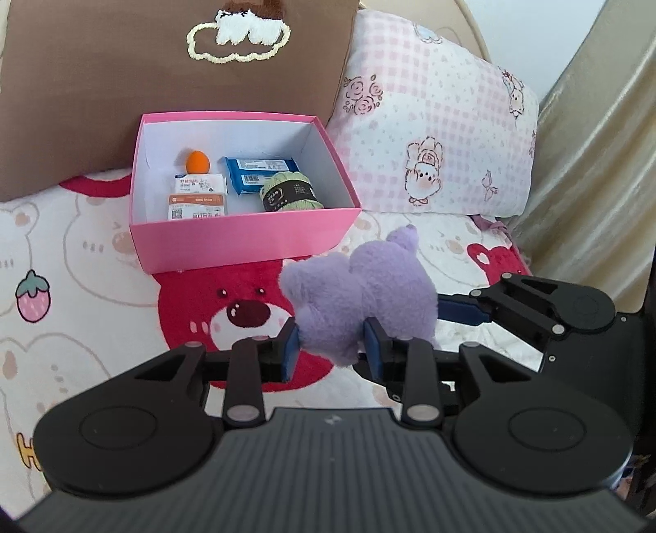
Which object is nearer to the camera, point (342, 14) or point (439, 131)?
point (342, 14)

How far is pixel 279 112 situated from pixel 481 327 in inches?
20.05

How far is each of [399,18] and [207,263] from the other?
21.64 inches

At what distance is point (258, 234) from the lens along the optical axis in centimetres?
36.4

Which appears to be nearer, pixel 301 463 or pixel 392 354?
pixel 301 463

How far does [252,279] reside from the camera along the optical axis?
403 mm

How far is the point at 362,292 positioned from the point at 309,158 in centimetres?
40.1

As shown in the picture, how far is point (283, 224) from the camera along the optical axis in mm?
364

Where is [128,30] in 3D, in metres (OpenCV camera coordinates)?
(-0.281, -0.309, 0.262)

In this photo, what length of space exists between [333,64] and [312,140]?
0.139m

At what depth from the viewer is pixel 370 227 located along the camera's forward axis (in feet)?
1.763

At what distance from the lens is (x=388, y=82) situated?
0.478 metres

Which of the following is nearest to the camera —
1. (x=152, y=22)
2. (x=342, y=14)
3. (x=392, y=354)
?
(x=392, y=354)

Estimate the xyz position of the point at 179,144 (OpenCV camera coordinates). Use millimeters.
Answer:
(-242, -175, 420)

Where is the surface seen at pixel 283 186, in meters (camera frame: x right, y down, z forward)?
(-0.069, -0.097, 0.427)

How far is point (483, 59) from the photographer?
57.9 centimetres

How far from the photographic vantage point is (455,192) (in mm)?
627

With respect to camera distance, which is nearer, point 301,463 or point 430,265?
point 301,463

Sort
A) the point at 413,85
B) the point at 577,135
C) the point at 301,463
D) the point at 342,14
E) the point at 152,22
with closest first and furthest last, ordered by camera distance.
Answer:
the point at 301,463 → the point at 152,22 → the point at 342,14 → the point at 413,85 → the point at 577,135

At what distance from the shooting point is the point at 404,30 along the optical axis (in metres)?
0.444

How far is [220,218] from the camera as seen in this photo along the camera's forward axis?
0.312 meters

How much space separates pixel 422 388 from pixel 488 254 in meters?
0.642

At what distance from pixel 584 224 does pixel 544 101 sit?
450mm
